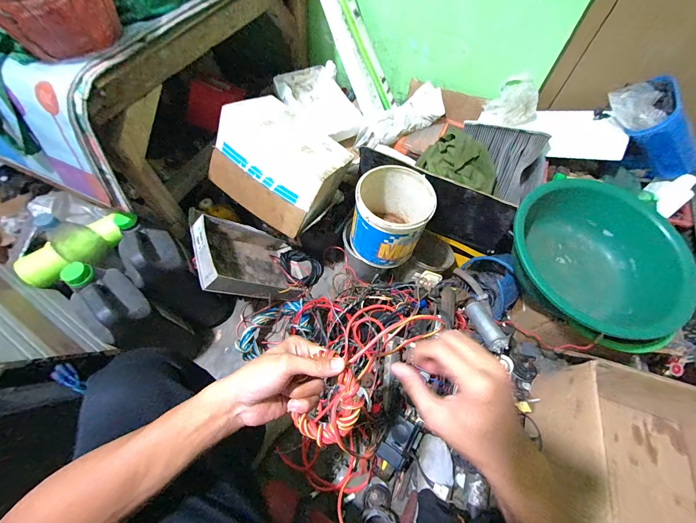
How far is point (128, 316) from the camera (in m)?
0.67
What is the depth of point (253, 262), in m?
0.82
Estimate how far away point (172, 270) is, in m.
0.71
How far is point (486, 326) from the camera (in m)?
0.74
